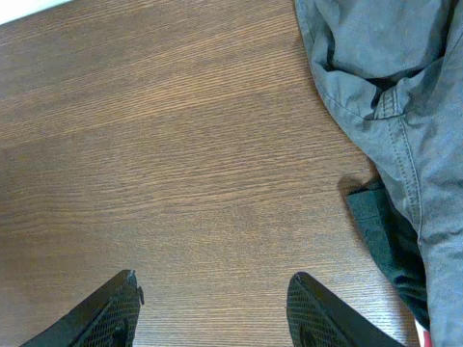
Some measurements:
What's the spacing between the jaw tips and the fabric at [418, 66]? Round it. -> 0.24 metres
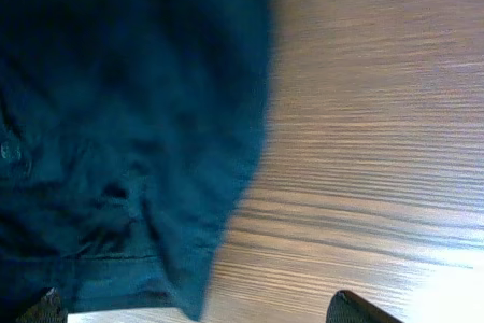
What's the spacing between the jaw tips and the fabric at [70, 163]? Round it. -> 0.17 metres
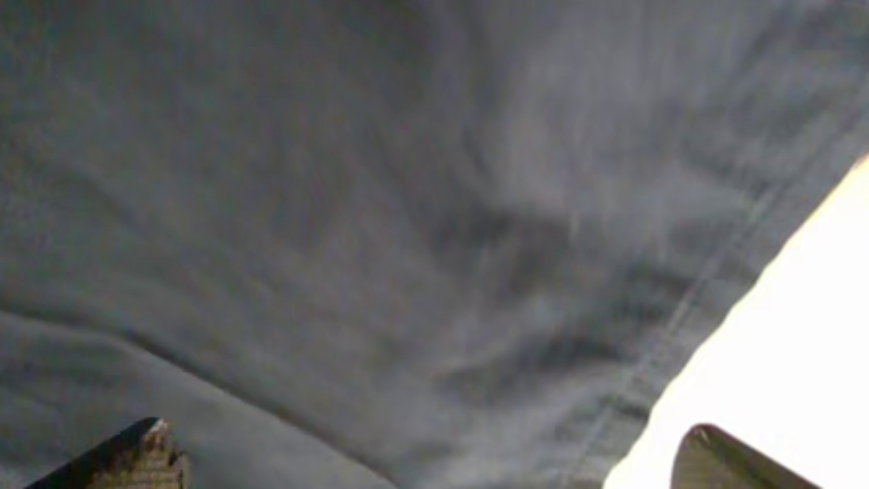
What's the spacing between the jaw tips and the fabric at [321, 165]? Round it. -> 0.10 metres
